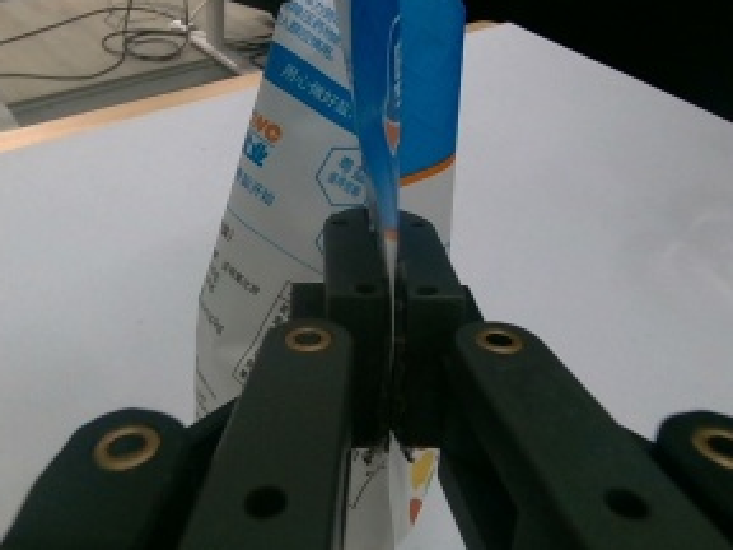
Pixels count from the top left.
point (138, 385) z-depth: 0.211 metres
point (321, 347) range from camera: 0.076 metres
additional distance point (276, 108) beyond point (370, 347): 0.045 metres
